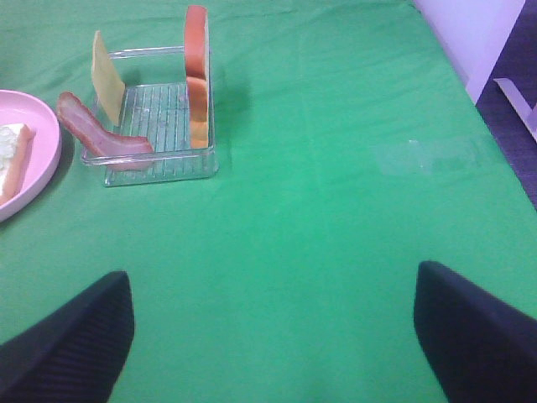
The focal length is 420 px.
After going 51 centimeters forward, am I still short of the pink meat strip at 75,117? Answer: No.
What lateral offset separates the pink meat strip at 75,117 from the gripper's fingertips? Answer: 18.3 centimeters left.
